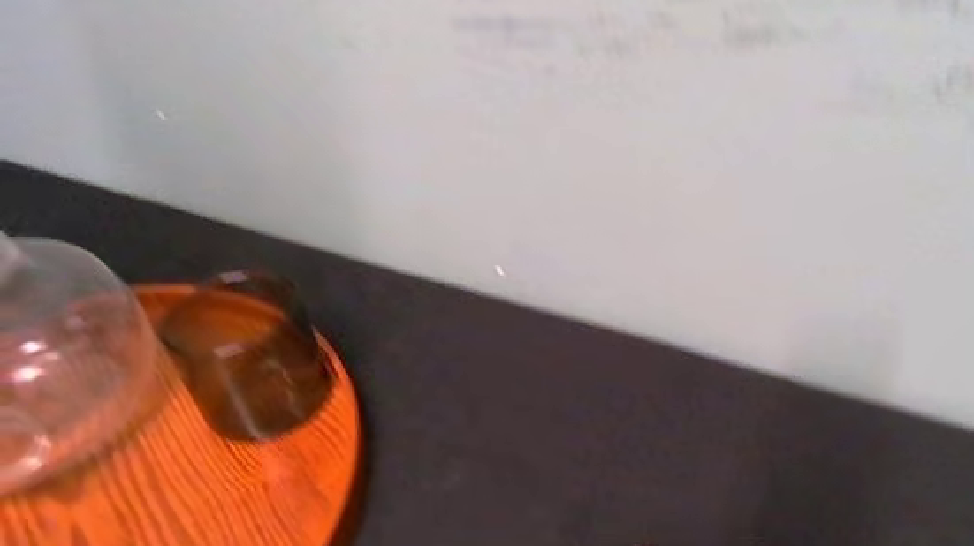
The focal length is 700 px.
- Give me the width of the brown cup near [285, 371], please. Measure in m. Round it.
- 0.06 meters.
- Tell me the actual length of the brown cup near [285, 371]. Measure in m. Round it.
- 0.09 meters.
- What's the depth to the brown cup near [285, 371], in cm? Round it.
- 33 centimeters.
